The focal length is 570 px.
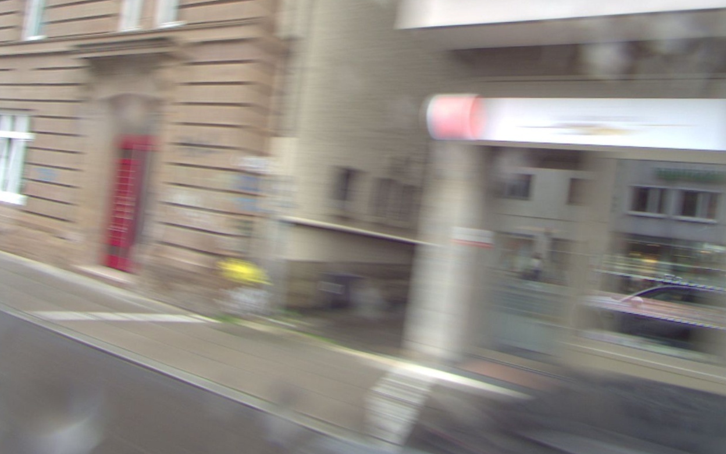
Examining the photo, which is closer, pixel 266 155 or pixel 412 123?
pixel 266 155

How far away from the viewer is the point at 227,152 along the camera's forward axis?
8.19 meters

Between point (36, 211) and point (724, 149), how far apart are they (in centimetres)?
1106

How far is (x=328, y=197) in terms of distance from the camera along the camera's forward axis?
9.71 metres

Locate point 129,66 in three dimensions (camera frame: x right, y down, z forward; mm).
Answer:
(-3646, -2431, 9324)

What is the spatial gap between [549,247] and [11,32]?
11272mm

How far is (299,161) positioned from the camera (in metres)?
9.04

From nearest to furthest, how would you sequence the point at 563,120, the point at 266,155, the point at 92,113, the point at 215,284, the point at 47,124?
the point at 563,120, the point at 215,284, the point at 266,155, the point at 92,113, the point at 47,124

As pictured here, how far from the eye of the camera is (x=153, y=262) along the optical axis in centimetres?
877

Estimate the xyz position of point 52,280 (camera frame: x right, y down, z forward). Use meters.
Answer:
(-4.84, 0.80, 9.38)

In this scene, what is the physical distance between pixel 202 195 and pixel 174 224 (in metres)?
0.72

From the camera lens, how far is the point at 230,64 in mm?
8279

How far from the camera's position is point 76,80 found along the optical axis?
1057 centimetres

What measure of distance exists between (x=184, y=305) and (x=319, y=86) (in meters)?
3.81

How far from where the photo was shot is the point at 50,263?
10.4m

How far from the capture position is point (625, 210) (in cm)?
1147

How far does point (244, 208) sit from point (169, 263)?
4.65 ft

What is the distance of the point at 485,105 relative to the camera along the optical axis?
251 inches

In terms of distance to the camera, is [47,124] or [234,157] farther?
[47,124]

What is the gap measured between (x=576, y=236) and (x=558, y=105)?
1.41m

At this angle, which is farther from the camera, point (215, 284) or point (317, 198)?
point (317, 198)

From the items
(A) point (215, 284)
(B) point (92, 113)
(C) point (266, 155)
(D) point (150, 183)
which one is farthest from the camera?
(B) point (92, 113)

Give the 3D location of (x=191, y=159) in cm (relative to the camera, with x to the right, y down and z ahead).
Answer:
(-247, -94, 853)
